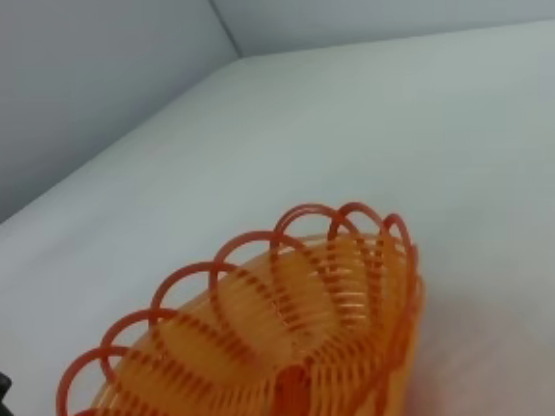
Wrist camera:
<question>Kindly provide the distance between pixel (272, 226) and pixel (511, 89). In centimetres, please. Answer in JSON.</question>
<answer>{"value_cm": 14.4}</answer>
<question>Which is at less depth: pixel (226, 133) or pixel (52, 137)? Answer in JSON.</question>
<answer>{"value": "pixel (226, 133)"}</answer>
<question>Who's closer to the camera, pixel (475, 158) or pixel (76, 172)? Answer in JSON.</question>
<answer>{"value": "pixel (475, 158)"}</answer>
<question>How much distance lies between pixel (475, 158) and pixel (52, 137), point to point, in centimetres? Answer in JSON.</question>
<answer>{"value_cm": 47.7}</answer>
